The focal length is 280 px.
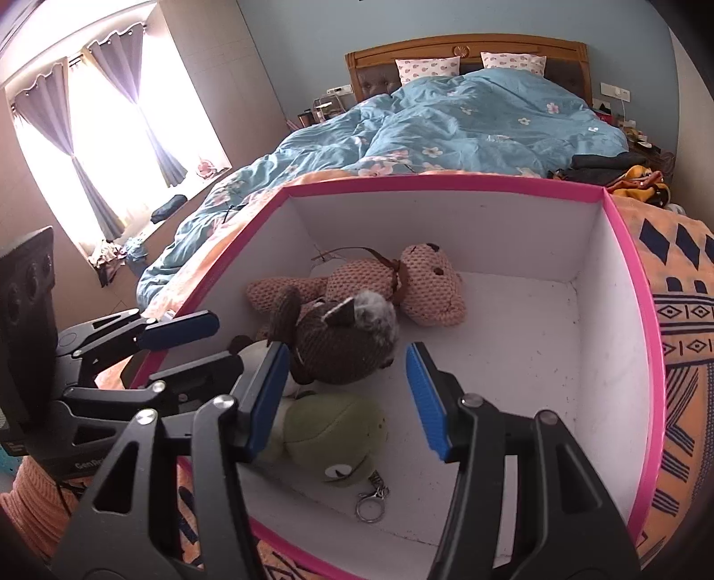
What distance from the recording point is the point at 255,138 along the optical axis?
2252 mm

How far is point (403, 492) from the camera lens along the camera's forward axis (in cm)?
14.0

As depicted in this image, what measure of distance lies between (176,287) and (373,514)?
45.9 cm

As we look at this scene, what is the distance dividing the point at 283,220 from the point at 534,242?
0.23 m

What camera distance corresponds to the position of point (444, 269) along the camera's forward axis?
0.645 feet

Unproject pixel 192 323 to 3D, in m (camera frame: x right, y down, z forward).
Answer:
(-0.101, 0.029, 0.158)

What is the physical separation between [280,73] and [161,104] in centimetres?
116.7

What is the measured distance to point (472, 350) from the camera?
0.19 metres

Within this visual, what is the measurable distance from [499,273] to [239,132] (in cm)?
255.2

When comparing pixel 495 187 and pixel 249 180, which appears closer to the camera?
pixel 495 187

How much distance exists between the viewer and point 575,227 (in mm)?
152

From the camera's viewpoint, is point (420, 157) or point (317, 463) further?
point (420, 157)

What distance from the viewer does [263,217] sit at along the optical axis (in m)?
0.25

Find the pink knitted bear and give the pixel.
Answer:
(401,285)

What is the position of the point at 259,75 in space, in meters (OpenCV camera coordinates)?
(-0.847, -2.008, 2.051)

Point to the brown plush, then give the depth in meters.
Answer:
[343,343], 0.152 meters

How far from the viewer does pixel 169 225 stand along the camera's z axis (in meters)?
1.78

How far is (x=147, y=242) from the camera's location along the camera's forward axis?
1645 mm

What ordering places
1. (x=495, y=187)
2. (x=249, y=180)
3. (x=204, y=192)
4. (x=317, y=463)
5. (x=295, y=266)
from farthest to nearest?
(x=204, y=192)
(x=249, y=180)
(x=295, y=266)
(x=495, y=187)
(x=317, y=463)
